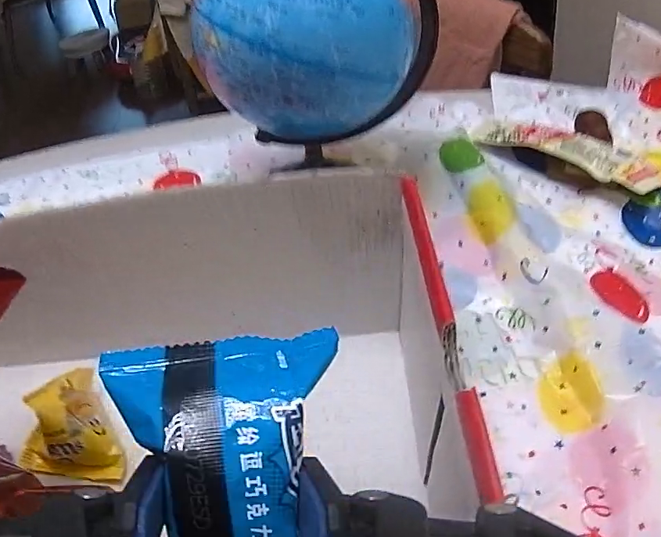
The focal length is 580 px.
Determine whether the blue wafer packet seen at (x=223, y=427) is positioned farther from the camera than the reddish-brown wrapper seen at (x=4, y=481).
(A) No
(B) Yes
(A) No

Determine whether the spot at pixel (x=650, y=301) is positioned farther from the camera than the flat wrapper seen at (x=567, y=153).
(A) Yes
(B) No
(B) No

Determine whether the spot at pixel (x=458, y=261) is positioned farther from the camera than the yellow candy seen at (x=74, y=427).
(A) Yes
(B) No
(A) Yes

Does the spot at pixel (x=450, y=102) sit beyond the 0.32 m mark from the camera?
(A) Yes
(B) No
(A) Yes

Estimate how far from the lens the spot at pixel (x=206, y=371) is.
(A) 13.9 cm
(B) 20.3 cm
(A) 13.9 cm

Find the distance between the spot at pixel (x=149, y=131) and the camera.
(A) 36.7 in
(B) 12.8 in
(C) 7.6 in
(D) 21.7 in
(D) 21.7 in

